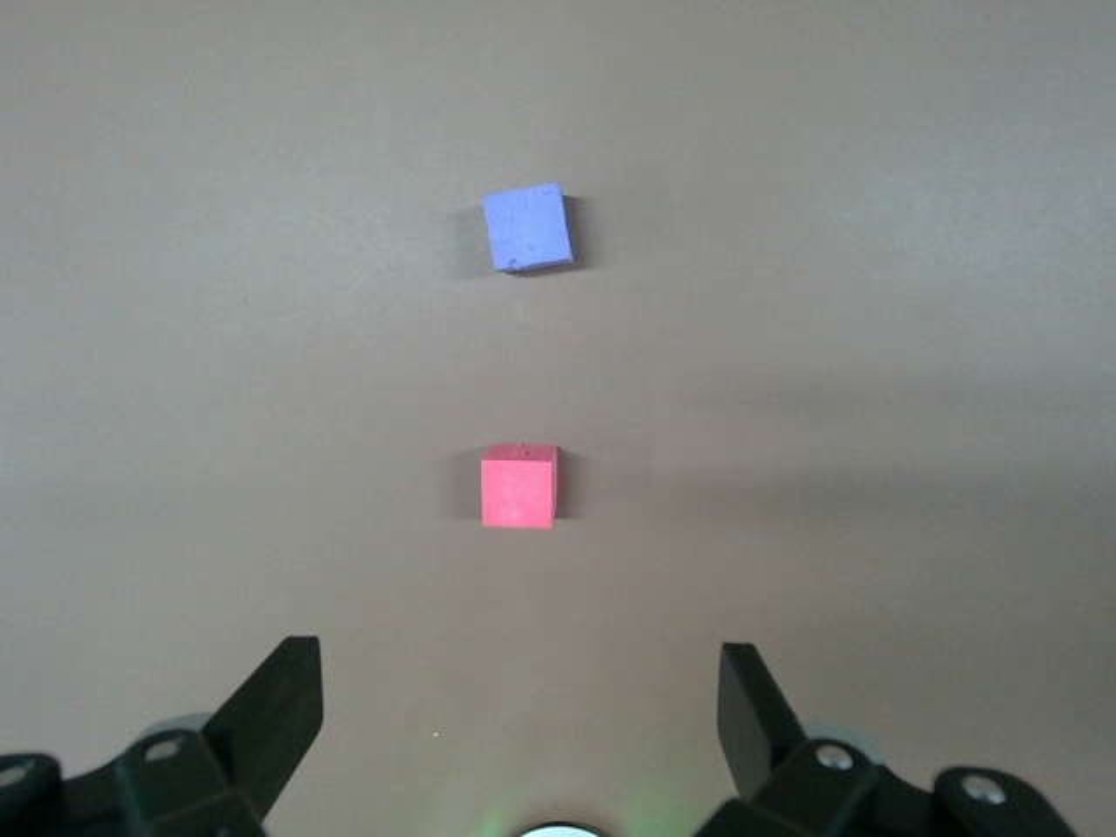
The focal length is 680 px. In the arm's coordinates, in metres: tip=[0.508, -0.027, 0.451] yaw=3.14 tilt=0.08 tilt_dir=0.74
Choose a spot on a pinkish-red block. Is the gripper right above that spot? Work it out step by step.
Pinkish-red block: at (517, 471)
Where the gripper would land: (581, 423)
Gap right in the image ≈ -0.053 m
Gap up in the image ≈ -0.032 m
Image right, in the arm's axes = (cos(yaw), sin(yaw)) = (cos(3.14), sin(3.14)) = (-1.000, 0.002)
Image up, in the arm's axes = (-sin(yaw), cos(yaw)) = (-0.002, -1.000)
Move = gap right × image right + gap up × image up = -0.053 × (-1.000, 0.002) + (-0.032) × (-0.002, -1.000) = (0.053, 0.032) m
Goal = tip + move = (0.508, -0.027) + (0.053, 0.032) = (0.561, 0.005) m
Distance to move = √(0.053² + 0.032²) = 0.062 m
Lined up (within 0.02 m)? 0.062 ≥ 0.02, so no
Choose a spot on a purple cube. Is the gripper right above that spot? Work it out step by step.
Purple cube: at (529, 234)
Where the gripper would land: (581, 423)
Gap right in the image ≈ -0.037 m
Gap up in the image ≈ 0.161 m
Image right, in the arm's axes = (cos(yaw), sin(yaw)) = (cos(3.14), sin(3.14)) = (-1.000, 0.002)
Image up, in the arm's axes = (-sin(yaw), cos(yaw)) = (-0.002, -1.000)
Move = gap right × image right + gap up × image up = -0.037 × (-1.000, 0.002) + 0.161 × (-0.002, -1.000) = (0.037, -0.161) m
Goal = tip + move = (0.508, -0.027) + (0.037, -0.161) = (0.545, -0.188) m
Distance to move = √(0.037² + (-0.161)²) = 0.165 m
Lined up (within 0.02 m)? 0.165 ≥ 0.02, so no
